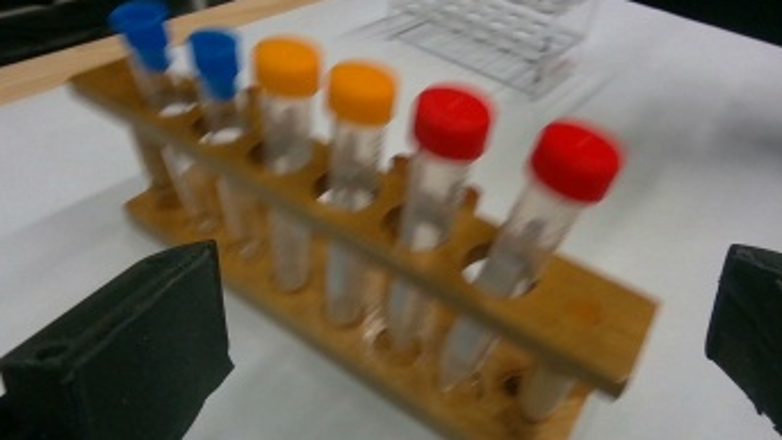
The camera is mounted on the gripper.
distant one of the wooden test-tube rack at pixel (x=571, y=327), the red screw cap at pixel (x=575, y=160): wooden test-tube rack
